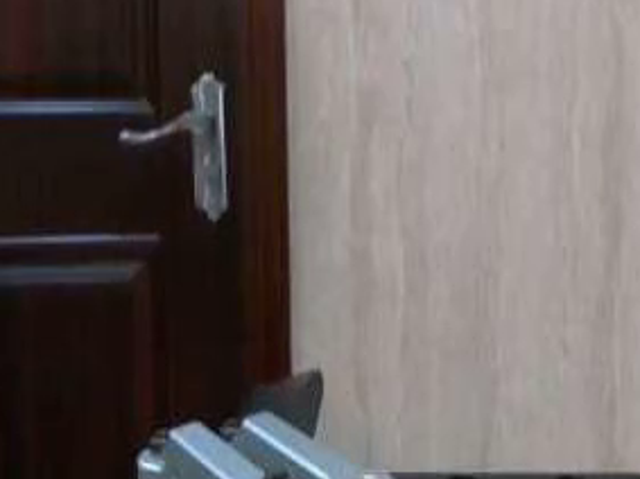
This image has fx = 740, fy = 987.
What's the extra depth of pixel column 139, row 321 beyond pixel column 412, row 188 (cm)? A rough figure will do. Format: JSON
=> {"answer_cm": 15}
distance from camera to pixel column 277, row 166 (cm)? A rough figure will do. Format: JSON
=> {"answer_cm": 93}
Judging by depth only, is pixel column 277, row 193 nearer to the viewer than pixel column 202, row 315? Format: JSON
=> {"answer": true}
